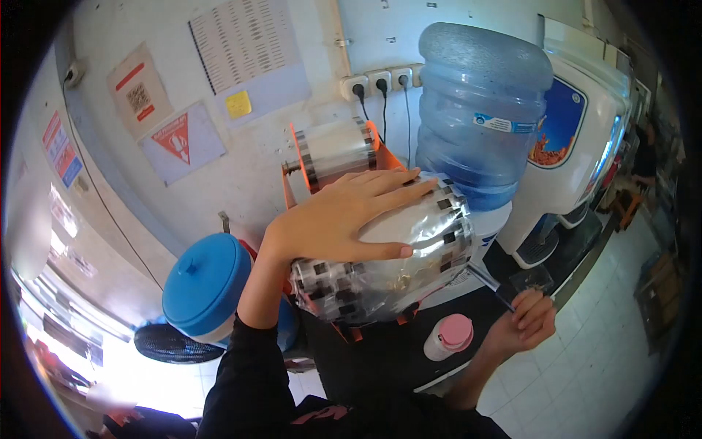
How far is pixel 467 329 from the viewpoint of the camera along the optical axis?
1.280ft

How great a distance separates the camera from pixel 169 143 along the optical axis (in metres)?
0.56

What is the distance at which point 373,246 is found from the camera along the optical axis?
19.0cm

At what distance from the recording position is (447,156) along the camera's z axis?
373 mm

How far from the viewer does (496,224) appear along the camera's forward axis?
49.4 centimetres

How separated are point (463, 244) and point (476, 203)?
22.3cm

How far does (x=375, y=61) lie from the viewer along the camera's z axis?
2.083 feet

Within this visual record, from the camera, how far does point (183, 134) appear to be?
560 millimetres

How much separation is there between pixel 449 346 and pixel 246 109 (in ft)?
2.82

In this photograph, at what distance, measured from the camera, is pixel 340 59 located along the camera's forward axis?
23.03 inches

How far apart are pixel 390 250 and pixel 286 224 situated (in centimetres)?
9.5

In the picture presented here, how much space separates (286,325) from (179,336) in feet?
2.18

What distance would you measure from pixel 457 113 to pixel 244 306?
45.0 cm

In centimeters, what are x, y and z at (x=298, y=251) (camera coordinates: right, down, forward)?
(-4.6, 3.1, 19.4)

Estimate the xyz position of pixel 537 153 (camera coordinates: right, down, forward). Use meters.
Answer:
(0.484, -0.164, 0.414)

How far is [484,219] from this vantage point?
48.8 centimetres

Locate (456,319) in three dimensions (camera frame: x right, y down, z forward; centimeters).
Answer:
(22.5, 21.8, 40.2)
